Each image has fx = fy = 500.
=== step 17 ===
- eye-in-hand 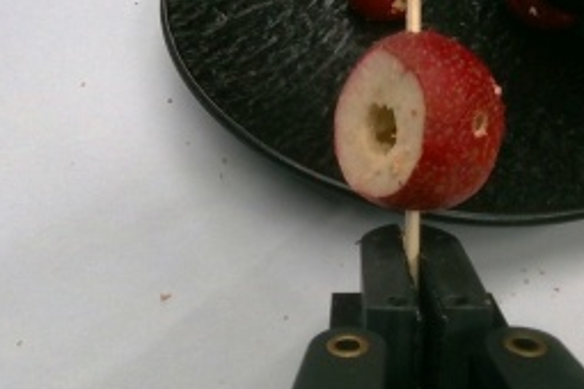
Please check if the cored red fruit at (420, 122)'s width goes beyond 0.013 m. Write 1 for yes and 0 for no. 1
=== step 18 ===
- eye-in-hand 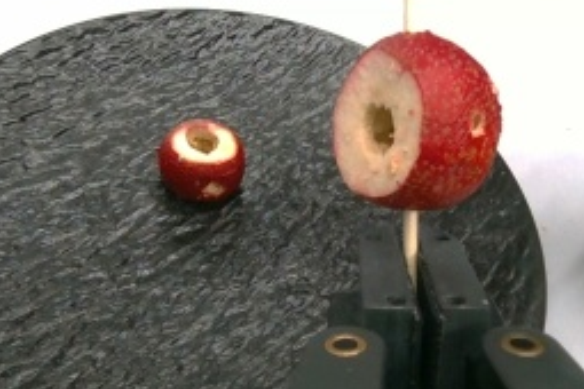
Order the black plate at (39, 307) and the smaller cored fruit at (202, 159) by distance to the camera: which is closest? black plate
